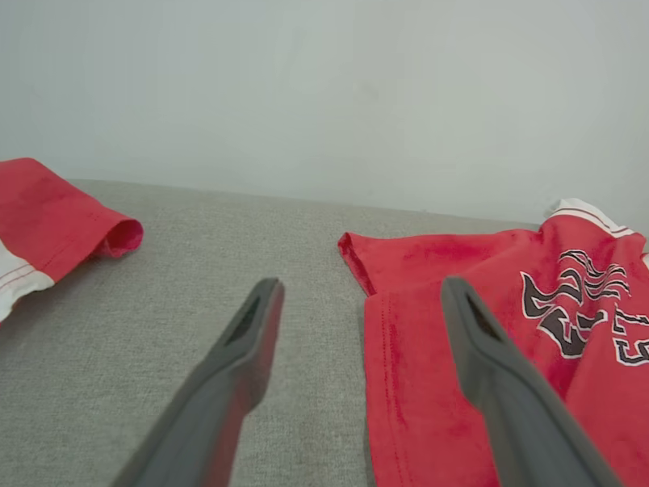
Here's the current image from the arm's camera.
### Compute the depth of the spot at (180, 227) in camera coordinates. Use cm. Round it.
Approximately 34 centimetres

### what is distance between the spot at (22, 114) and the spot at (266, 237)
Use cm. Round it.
Approximately 43 centimetres

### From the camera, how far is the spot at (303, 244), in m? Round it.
Approximately 0.34 metres

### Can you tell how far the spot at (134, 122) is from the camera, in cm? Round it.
Approximately 55 centimetres

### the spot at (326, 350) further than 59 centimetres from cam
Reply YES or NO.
NO

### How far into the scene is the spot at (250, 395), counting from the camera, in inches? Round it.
Approximately 3 inches

